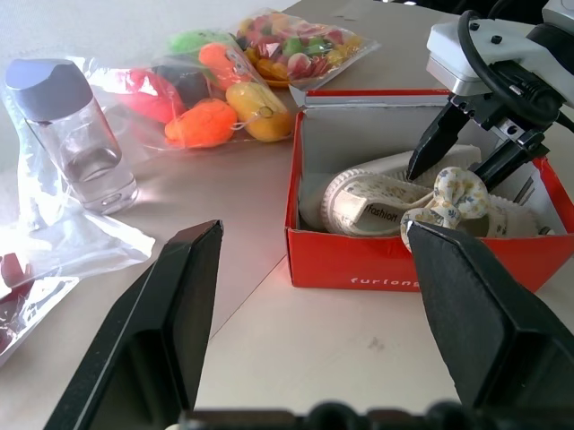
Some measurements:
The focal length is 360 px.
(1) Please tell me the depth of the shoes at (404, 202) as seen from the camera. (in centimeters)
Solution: 24.5 cm
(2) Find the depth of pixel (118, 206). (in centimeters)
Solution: 32.1 cm
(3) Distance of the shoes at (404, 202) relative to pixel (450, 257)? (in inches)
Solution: 6.8 in
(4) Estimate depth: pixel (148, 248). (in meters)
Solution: 0.296 m
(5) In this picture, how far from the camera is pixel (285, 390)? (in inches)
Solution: 9.0 in
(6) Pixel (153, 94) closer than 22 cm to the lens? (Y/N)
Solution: N
